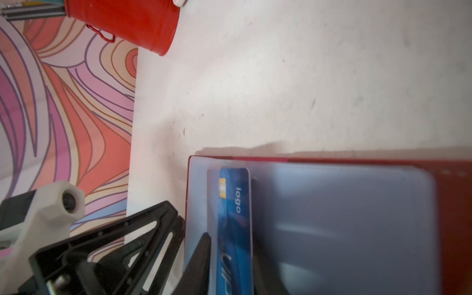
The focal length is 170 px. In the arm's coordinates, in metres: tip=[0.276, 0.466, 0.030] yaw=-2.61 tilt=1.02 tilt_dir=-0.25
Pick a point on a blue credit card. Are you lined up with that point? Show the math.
Blue credit card: pixel (236, 194)
Going straight down, the gripper lands at: (229, 241)
Offset right in the image ≈ 0.013 m
Offset up in the image ≈ 0.026 m
Image right, in the arm's axes = (cos(yaw), sin(yaw)) = (cos(-2.61), sin(-2.61)) = (-0.862, -0.507)
Image up, in the arm's axes = (-sin(yaw), cos(yaw)) = (0.507, -0.862)
Move = offset right × image right + offset up × image up = 0.013 × (-0.862, -0.507) + 0.026 × (0.507, -0.862) = (0.002, -0.029) m
New position = tip + move = (0.276, 0.466) + (0.002, -0.029) = (0.278, 0.437) m
Length of the move = √(0.002² + (-0.029)²) = 0.029 m
Lined up (within 0.02 m)? 0.029 ≥ 0.02, so no
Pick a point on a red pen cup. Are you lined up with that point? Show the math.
Red pen cup: pixel (133, 22)
Going straight down, the gripper lands at: (229, 241)
Offset right in the image ≈ -0.142 m
Offset up in the image ≈ 0.219 m
Image right, in the arm's axes = (cos(yaw), sin(yaw)) = (cos(-2.61), sin(-2.61)) = (-0.862, -0.507)
Image up, in the arm's axes = (-sin(yaw), cos(yaw)) = (0.507, -0.862)
Move = offset right × image right + offset up × image up = -0.142 × (-0.862, -0.507) + 0.219 × (0.507, -0.862) = (0.233, -0.117) m
New position = tip + move = (0.276, 0.466) + (0.233, -0.117) = (0.509, 0.349) m
Length of the move = √(0.233² + (-0.117)²) = 0.261 m
Lined up (within 0.02 m)? 0.261 ≥ 0.02, so no
